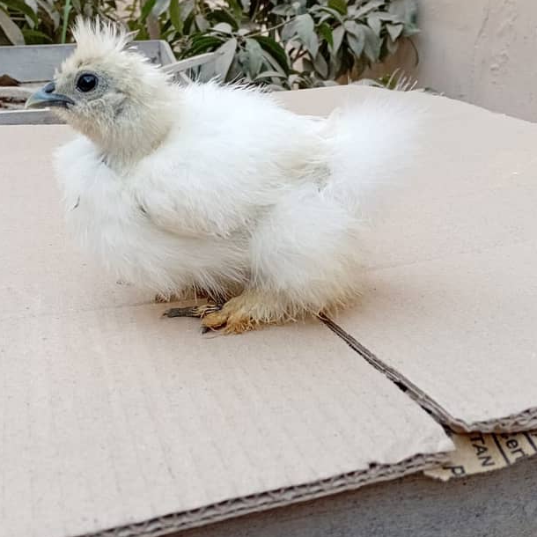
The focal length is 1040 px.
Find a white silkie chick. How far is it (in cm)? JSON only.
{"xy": [218, 185], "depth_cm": 47.3}
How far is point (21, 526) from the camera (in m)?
0.380
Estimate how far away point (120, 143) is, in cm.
49.5
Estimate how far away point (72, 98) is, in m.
0.493
